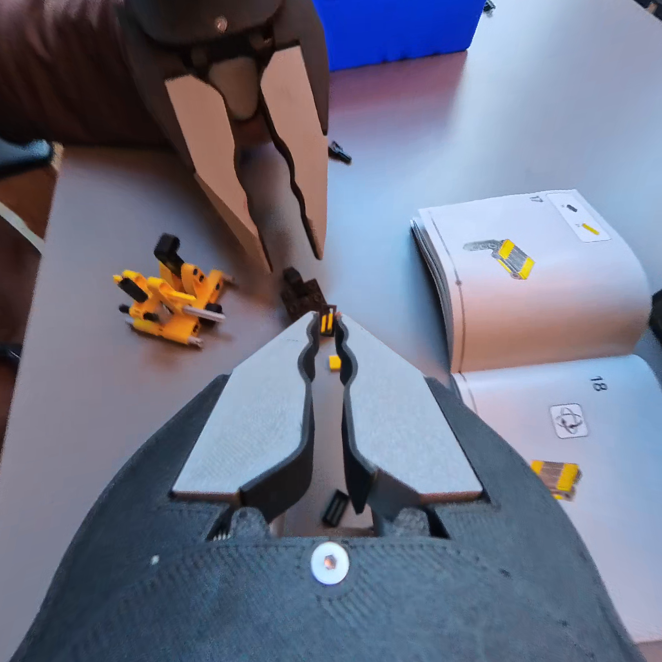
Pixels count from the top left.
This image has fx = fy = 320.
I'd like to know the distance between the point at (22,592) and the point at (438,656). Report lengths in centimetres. Estimated: 21.3 cm.
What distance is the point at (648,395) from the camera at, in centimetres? Estimated at 16.1 cm.
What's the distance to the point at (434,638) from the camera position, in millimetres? I'd say 40 mm.
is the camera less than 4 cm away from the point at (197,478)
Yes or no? no
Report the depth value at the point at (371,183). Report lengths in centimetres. Estimated at 25.3 cm.
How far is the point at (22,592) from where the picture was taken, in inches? Somewhere near 5.7 in.
